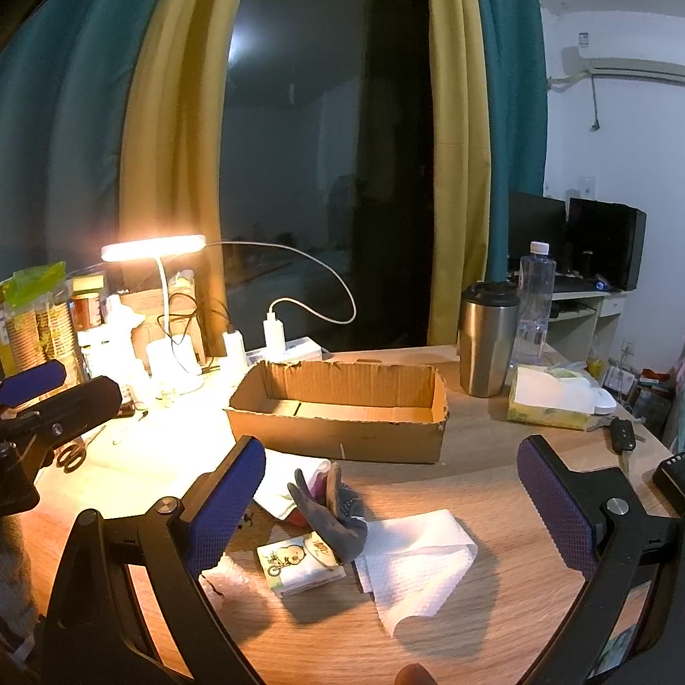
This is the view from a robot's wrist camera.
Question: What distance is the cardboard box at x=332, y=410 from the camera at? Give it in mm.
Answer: The camera is separated from the cardboard box at x=332, y=410 by 460 mm.

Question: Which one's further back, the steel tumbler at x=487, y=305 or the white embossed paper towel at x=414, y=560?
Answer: In terms of distance to the camera, between the steel tumbler at x=487, y=305 and the white embossed paper towel at x=414, y=560 the larger belongs to the steel tumbler.

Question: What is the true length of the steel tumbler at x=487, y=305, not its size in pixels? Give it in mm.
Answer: Based on the photo, the length of the steel tumbler at x=487, y=305 is estimated at 175 mm.

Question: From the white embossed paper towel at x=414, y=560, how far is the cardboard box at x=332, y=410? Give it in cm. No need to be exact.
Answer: The cardboard box at x=332, y=410 lies at a distance from the white embossed paper towel at x=414, y=560 of about 26 cm.

